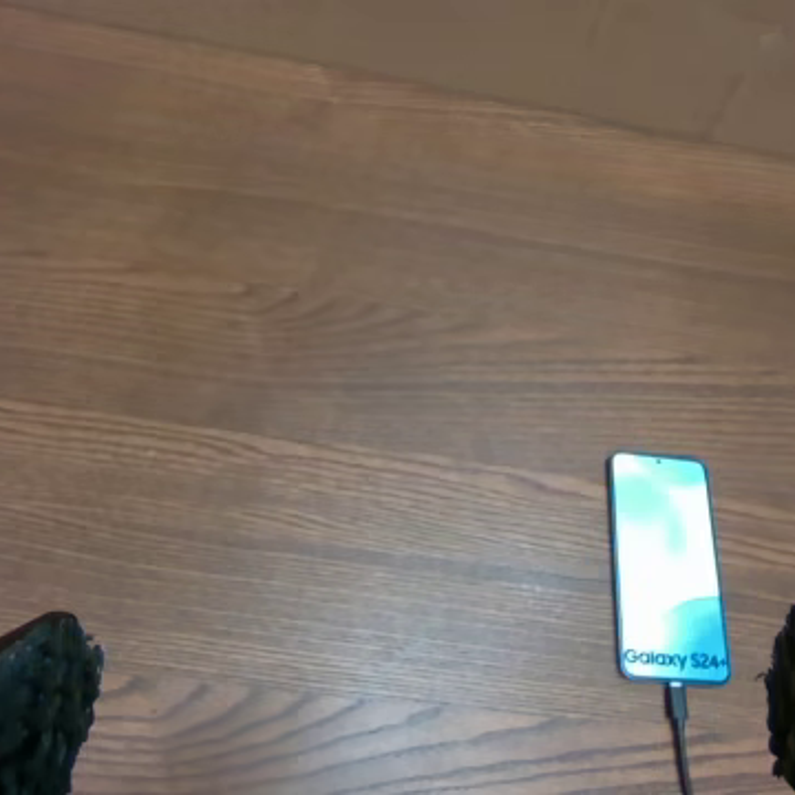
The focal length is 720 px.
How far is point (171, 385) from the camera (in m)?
0.501
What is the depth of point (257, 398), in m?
0.508
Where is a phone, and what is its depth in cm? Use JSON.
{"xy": [672, 632], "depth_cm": 47.6}
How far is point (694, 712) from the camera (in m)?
0.463
